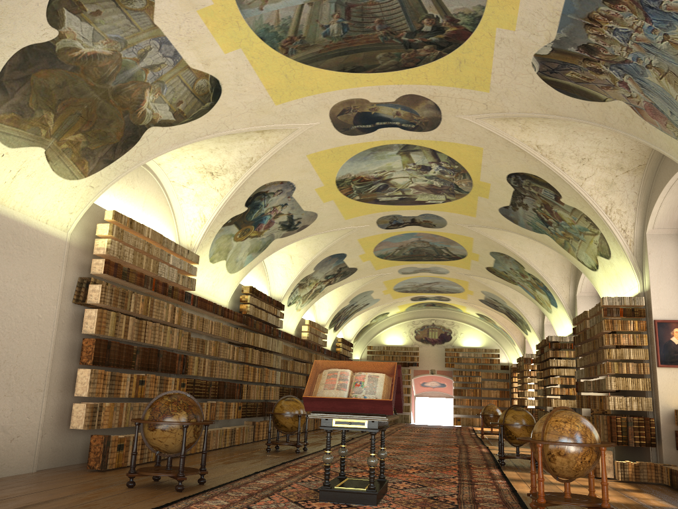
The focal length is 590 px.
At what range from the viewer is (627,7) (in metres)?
7.60

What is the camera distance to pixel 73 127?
972cm

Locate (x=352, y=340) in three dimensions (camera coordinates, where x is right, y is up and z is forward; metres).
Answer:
(0.88, -4.81, 38.16)

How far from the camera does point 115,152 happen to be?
1081 centimetres

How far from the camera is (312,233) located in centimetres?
1964

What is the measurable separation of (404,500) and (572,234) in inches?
381

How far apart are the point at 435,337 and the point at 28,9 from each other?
1327 inches

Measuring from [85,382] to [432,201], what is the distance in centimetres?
1136

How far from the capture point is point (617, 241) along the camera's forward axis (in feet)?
43.7

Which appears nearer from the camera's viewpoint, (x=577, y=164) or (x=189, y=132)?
(x=189, y=132)

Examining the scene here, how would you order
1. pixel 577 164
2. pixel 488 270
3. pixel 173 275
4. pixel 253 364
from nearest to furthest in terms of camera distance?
pixel 577 164
pixel 173 275
pixel 253 364
pixel 488 270

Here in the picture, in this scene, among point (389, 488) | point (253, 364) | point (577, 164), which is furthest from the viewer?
point (253, 364)

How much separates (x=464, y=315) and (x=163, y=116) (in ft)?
101

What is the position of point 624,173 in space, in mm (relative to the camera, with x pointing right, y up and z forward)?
(6126, 1981, 12616)

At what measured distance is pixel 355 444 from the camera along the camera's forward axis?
18.4 meters

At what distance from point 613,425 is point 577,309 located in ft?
28.8

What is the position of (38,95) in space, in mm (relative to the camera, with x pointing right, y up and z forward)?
(-4508, 2567, 8814)

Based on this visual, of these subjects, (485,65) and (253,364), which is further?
(253,364)

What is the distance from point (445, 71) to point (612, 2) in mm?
3548

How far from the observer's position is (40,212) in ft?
32.9

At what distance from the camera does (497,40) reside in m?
9.52

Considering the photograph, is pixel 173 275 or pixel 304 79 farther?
pixel 173 275

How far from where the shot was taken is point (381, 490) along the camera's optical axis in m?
8.26
